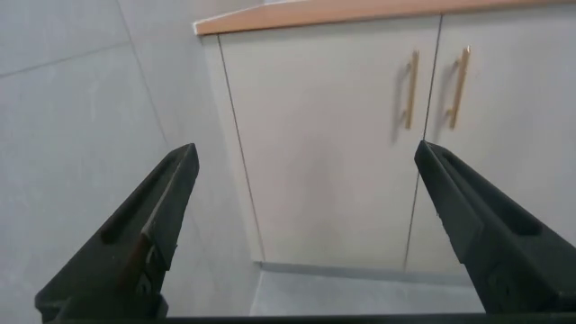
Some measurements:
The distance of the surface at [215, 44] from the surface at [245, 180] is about 314 millimeters.
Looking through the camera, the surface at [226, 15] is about 607 millimeters away.
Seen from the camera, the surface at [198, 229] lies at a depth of 568 millimeters.
